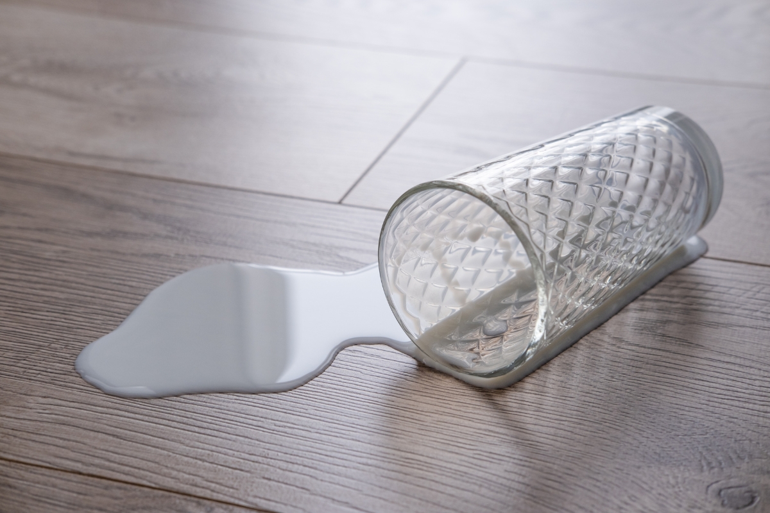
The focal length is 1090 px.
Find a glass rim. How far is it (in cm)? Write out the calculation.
Position in the image: (516, 231)
Edges: (409, 188), (540, 340)
Span in pixels = √((540 - 409)² + (340 - 188)²) = 201 px
Physical span ≈ 7.2 cm
Depth = focal length · physical span / span in pixels = 1090 · 7.2 / 201 = 39.0 cm
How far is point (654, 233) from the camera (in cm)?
44.9
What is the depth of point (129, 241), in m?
0.517
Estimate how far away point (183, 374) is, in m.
0.434
